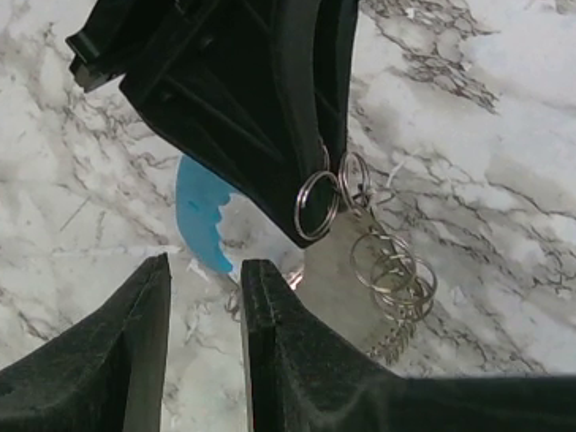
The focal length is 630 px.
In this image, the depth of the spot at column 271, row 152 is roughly 0.205 m.
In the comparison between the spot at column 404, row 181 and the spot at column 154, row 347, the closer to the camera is the spot at column 154, row 347.
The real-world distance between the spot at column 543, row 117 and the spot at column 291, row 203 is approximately 0.239 m.
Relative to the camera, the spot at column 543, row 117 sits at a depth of 0.388 m.
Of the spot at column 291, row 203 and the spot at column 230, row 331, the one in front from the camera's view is the spot at column 291, row 203.
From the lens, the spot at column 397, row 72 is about 0.413 m away.
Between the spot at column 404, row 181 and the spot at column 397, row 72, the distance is 0.076 m.
